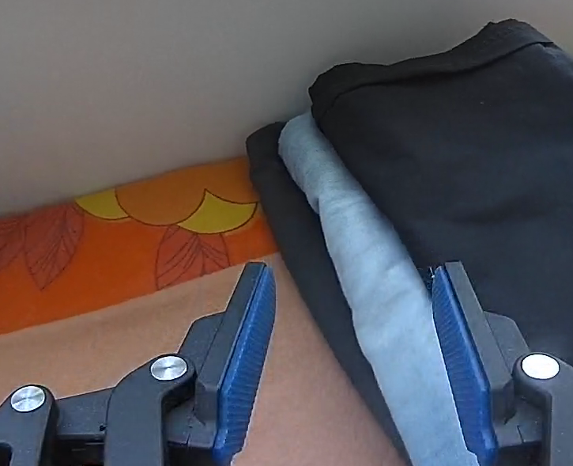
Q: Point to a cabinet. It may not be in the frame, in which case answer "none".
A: none
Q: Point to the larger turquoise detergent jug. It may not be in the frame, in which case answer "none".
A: none
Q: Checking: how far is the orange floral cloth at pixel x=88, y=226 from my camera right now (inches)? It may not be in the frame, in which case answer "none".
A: approx. 10.9 inches
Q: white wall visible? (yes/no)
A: yes
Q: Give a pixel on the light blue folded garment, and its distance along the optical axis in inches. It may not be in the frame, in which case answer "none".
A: x=388, y=297, 8.4 inches
